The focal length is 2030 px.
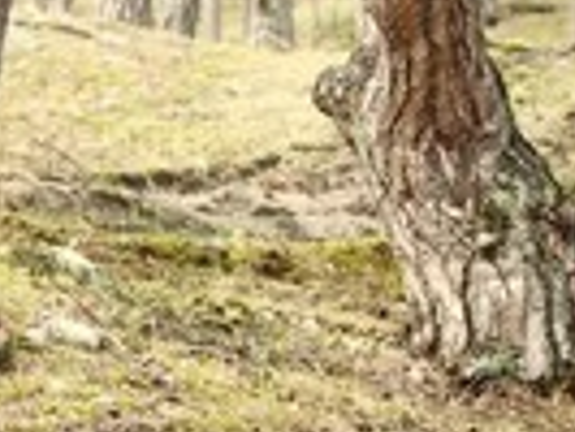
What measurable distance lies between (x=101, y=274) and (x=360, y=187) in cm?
500

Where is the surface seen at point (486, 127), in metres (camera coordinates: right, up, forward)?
(0.64, 0.28, 6.48)

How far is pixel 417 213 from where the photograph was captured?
6.40m

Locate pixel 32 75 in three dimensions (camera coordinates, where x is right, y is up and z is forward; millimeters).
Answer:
(-1945, 1078, 15576)

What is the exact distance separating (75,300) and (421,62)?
1.40 metres

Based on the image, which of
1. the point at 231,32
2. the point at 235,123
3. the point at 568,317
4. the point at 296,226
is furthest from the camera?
the point at 231,32

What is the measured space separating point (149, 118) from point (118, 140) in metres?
0.73

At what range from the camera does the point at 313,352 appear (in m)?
6.70

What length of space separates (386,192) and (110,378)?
125 cm

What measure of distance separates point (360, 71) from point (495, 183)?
59 cm

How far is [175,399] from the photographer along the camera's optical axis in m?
5.60

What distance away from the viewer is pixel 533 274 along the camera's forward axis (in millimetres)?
6231

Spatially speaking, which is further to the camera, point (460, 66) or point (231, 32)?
point (231, 32)

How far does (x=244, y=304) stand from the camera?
24.9 ft

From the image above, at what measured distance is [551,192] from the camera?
6.47m

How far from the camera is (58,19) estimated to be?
1709cm

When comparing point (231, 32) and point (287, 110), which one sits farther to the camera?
point (231, 32)

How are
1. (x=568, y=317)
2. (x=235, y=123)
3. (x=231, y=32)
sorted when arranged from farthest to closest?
(x=231, y=32) → (x=235, y=123) → (x=568, y=317)

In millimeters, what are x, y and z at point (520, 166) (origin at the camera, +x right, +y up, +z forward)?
(750, 160, 6478)

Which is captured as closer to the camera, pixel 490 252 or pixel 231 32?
pixel 490 252

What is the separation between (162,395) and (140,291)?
180cm

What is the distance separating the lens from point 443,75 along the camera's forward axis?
252 inches

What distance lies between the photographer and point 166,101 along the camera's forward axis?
49.3ft
